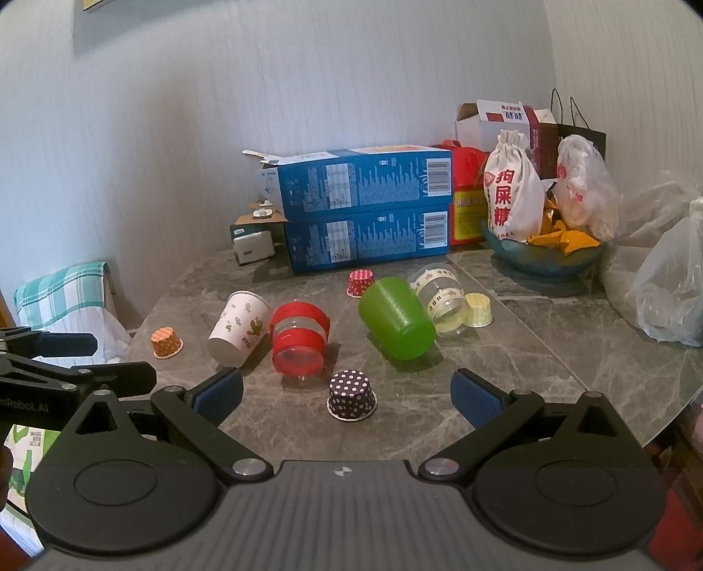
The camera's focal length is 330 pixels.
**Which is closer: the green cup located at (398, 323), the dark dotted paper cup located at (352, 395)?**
the dark dotted paper cup

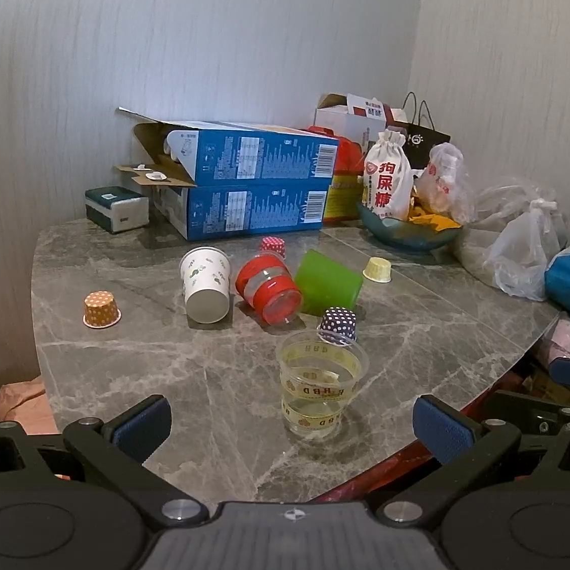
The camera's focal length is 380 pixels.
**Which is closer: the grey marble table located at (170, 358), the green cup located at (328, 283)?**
the grey marble table

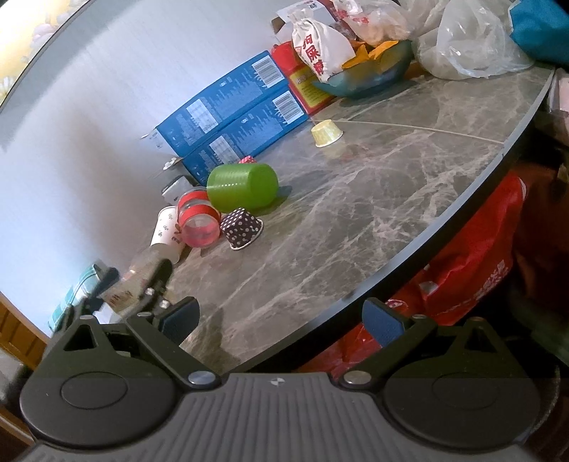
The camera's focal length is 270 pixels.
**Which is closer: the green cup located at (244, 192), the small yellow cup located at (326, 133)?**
the green cup

